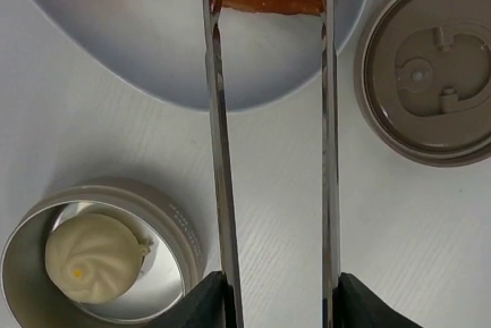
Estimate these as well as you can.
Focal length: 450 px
[request] Suppose a fan blew on the white plate at (138, 23) from the side that faces away from the centre of the picture. Which way would it get pushed, left or right?
[reply] Right
[request] To bring the beige ball and the gripper together by moving only the beige ball, which way should it go in the camera view: left or right?
[reply] Right
